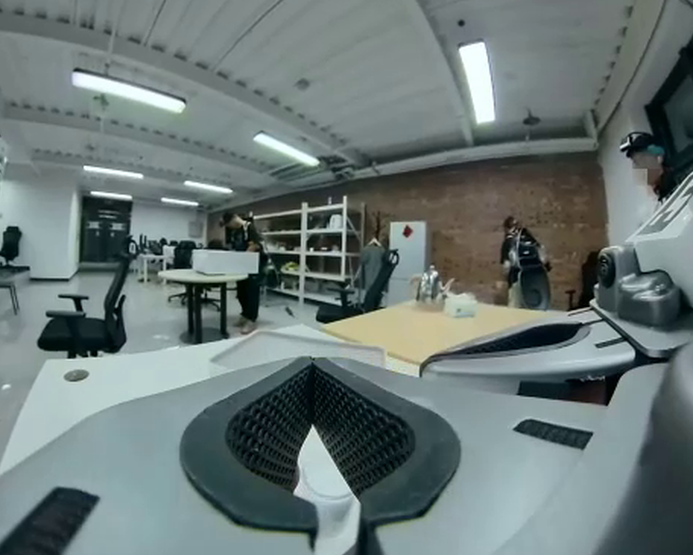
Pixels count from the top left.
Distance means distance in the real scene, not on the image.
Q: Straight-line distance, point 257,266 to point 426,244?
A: 2.289m.
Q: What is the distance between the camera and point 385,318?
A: 1.096m.
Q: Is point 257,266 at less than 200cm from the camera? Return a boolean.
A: False
